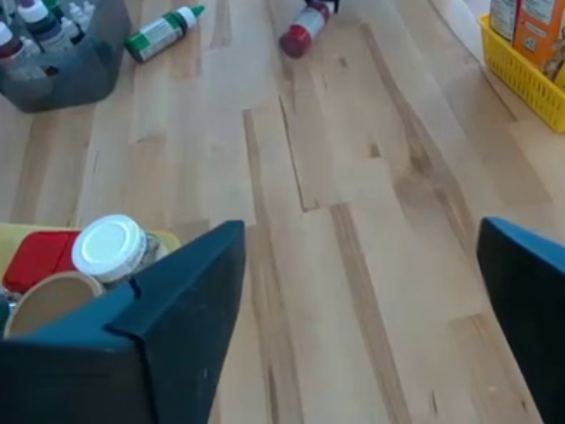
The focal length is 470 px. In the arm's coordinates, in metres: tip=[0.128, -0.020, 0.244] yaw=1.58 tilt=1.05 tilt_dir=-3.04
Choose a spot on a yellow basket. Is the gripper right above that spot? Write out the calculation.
Yellow basket: at (564, 111)
Where the gripper would land: below the image
Offset right in the image ≈ 0.171 m
Offset up in the image ≈ 0.252 m
Image right, in the arm's axes = (cos(yaw), sin(yaw)) = (cos(1.58), sin(1.58)) = (-0.009, 1.000)
Image up, in the arm's axes = (-sin(yaw), cos(yaw)) = (-1.000, -0.009)
Move = offset right × image right + offset up × image up = 0.171 × (-0.009, 1.000) + 0.252 × (-1.000, -0.009) = (-0.254, 0.169) m
Target = tip + move = (0.128, -0.020) + (-0.254, 0.169) = (-0.126, 0.149) m
Length of the move = √((-0.254)² + 0.169²) = 0.305 m
Lined up (within 0.02 m)? 0.305 ≥ 0.02, so no
